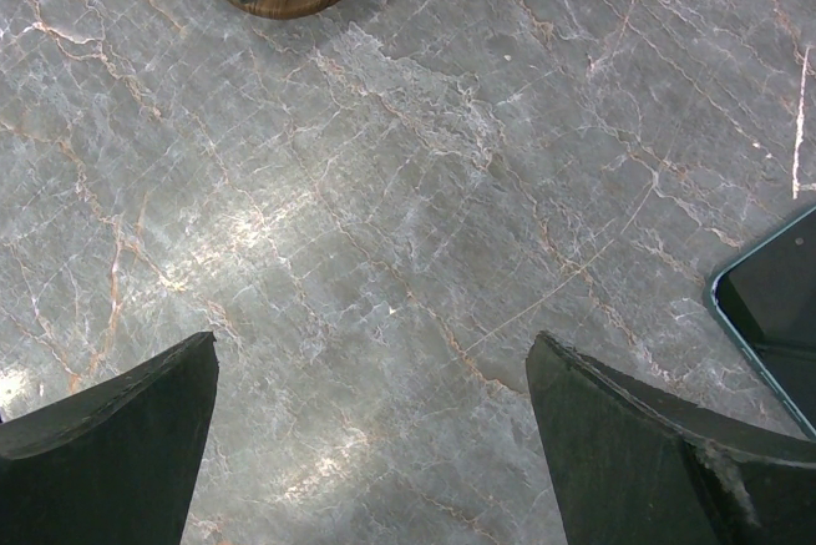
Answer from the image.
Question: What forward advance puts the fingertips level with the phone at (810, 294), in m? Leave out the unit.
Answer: 0.051

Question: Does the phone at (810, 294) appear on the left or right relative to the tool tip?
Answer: right

